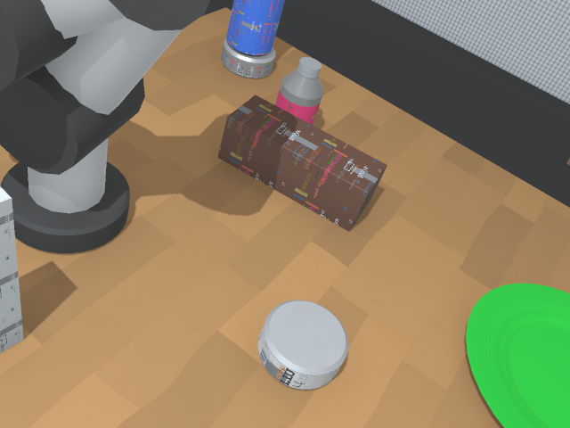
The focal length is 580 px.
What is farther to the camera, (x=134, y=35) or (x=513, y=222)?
(x=513, y=222)

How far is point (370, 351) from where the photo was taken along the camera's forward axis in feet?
1.999

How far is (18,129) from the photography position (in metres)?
0.507

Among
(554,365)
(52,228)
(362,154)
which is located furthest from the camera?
(362,154)

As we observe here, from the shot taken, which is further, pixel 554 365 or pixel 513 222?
pixel 513 222

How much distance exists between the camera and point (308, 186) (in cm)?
72.2

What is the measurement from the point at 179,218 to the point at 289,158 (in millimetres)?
152

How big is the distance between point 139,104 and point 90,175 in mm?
84

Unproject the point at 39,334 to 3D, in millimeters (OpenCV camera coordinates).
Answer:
(-222, 109, 527)

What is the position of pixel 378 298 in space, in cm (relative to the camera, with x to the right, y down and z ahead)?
(10.7, 9.6, 66.6)

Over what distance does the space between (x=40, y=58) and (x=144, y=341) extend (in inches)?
10.64

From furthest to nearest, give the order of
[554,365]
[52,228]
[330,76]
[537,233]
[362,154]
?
1. [330,76]
2. [537,233]
3. [362,154]
4. [554,365]
5. [52,228]

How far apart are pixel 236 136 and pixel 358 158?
6.12 inches

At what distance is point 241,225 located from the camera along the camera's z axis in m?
0.691

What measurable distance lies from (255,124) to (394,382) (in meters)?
0.346

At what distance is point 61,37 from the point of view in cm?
42.5

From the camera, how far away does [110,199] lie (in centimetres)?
61.8

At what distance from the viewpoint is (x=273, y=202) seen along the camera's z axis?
734 mm

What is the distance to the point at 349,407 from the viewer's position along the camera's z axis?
556mm

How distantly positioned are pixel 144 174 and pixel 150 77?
8.45 inches

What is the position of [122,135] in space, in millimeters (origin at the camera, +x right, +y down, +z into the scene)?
(-209, -102, 750)

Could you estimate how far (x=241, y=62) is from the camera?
90.4 centimetres
